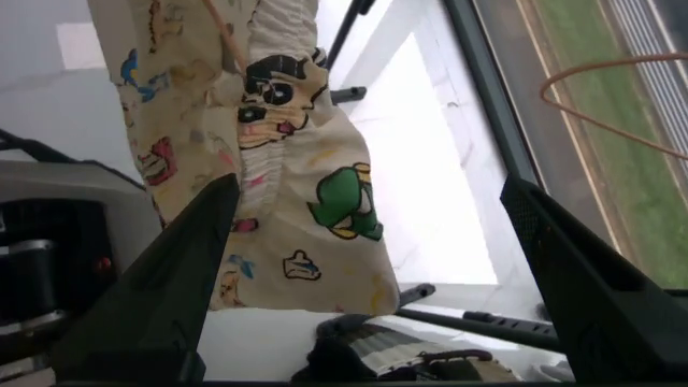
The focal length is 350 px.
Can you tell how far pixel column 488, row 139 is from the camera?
1.315 m.
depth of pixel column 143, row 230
0.766 m.
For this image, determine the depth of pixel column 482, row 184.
1.273 m.
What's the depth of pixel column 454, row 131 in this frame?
1.285 m.
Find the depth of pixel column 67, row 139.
0.947 m.
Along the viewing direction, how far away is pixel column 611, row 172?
1.064 m.
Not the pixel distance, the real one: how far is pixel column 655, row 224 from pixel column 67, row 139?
1.679 m.
